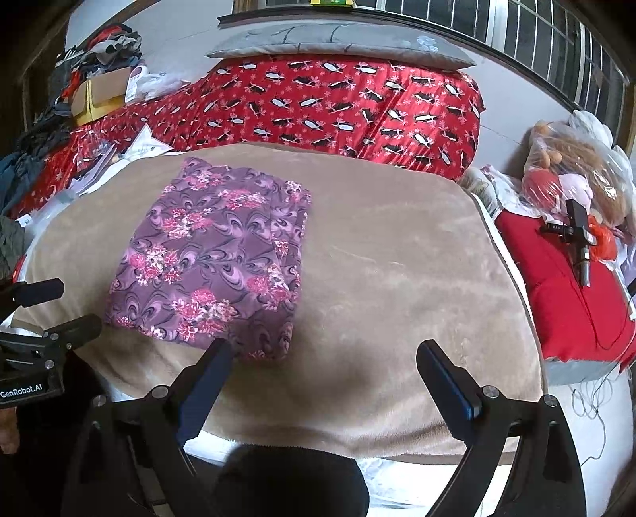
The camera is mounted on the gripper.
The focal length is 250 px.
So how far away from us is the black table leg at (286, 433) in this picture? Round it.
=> not in frame
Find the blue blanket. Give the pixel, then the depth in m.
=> not visible
Where in the image can you see the red patterned quilt?
=> (338, 103)
Estimate the distance between the camera and the point at (377, 368). Round it.
=> ~0.21 m
Of the point at (429, 166) and the beige blanket at (397, 278), which lies nearer to the camera?
=> the beige blanket at (397, 278)
